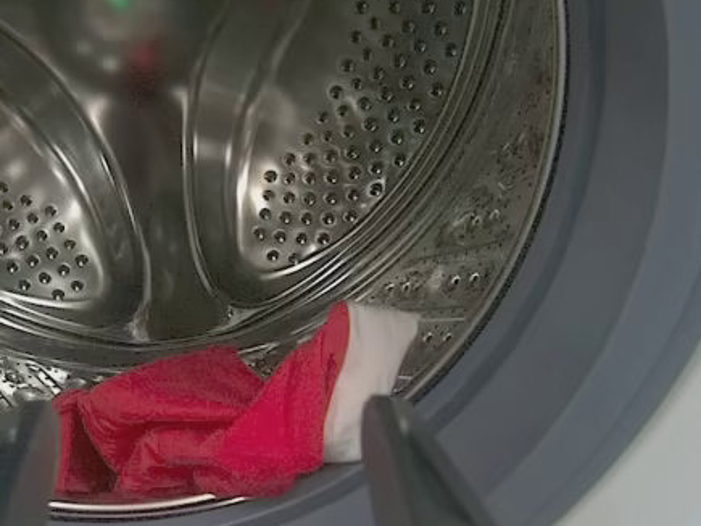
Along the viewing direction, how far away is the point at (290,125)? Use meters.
0.550 m
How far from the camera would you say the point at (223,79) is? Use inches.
21.0 in
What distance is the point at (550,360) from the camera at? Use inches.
9.9 in
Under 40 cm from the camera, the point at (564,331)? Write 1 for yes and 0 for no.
1
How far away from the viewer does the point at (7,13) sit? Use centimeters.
48.0 cm
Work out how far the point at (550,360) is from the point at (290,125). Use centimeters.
34.0 cm
